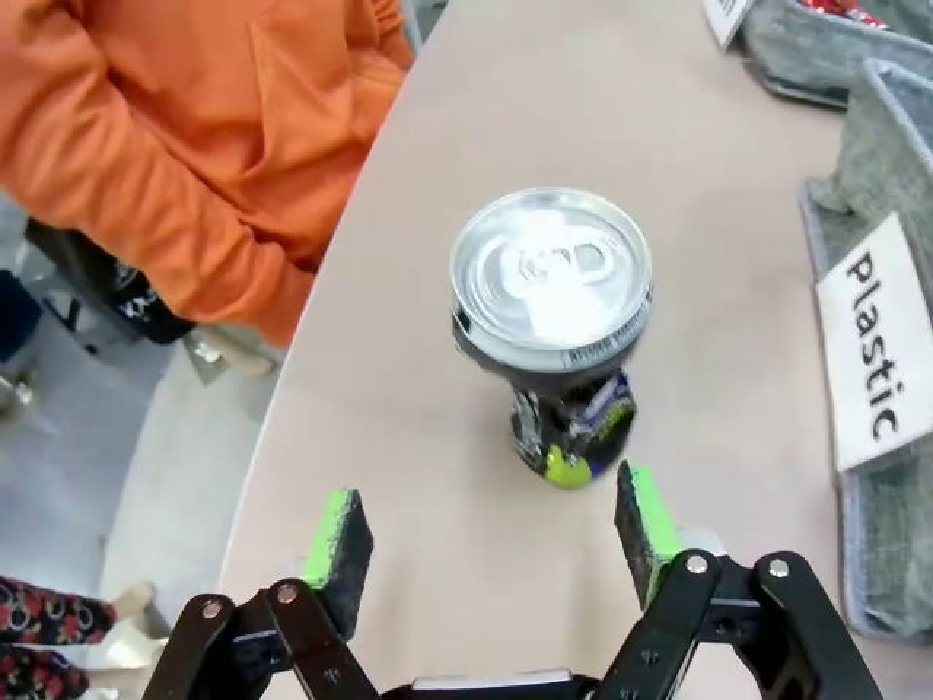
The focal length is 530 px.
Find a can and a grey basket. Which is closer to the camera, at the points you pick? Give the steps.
Can: pixel (551, 261), depth ≈ 13.7 cm
Grey basket: pixel (808, 54), depth ≈ 29.5 cm
Depths: 13.7 < 29.5
Closer to the camera: can
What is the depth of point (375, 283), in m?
0.309
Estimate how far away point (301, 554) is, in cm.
23.8
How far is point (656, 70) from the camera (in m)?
0.374
